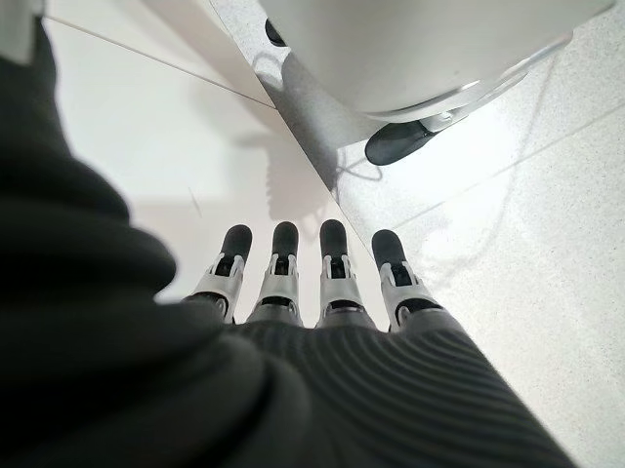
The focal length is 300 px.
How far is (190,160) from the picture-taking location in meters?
0.23

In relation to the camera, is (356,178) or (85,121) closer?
(85,121)

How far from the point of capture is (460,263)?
56.9 centimetres

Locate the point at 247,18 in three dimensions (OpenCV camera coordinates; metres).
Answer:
(-0.086, -0.381, 0.601)

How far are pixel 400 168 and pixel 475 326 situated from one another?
12.74 inches

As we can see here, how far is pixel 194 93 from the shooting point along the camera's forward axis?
1.000ft

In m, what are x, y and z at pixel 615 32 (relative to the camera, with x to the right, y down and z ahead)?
(0.481, -0.272, 0.463)

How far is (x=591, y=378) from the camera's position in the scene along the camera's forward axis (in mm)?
541

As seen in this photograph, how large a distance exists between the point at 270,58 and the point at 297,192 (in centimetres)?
34.2

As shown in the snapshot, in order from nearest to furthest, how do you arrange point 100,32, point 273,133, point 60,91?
point 60,91 → point 100,32 → point 273,133

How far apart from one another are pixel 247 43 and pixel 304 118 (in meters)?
0.18

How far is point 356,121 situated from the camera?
578mm

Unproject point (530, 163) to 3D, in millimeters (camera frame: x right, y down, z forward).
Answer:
(392, -86, 517)

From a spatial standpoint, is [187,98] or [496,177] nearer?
[187,98]

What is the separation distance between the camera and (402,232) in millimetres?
584

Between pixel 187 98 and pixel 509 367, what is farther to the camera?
pixel 509 367

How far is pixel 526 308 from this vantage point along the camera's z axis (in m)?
0.55

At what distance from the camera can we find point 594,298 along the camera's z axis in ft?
1.72

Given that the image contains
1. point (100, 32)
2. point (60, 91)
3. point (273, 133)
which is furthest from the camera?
point (273, 133)

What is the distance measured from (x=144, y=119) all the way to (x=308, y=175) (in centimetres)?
31.2

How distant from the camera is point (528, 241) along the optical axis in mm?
537

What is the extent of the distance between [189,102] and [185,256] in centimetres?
17.5

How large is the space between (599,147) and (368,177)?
0.35 m
